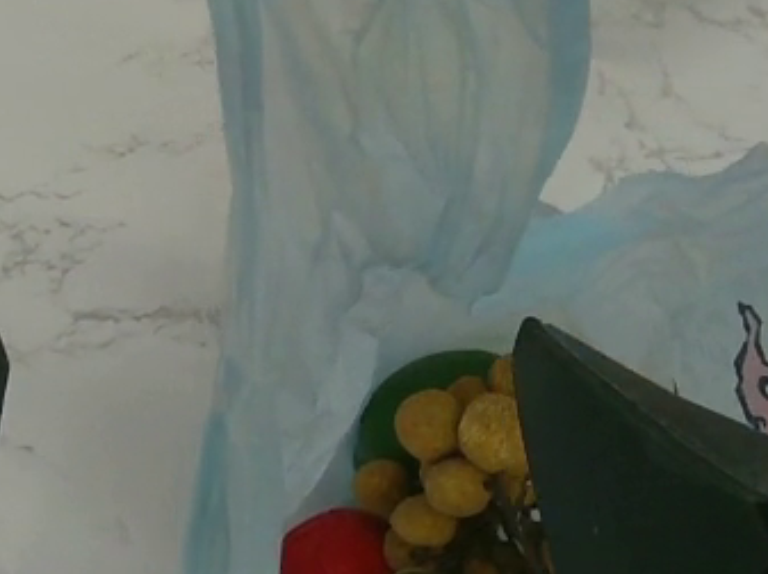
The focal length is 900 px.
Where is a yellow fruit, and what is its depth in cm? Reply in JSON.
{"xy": [425, 424], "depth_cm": 33.8}
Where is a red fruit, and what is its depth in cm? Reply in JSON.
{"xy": [333, 568], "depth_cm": 35.5}
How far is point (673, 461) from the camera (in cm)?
9.3
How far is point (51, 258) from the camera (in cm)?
48.9
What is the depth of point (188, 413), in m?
0.46
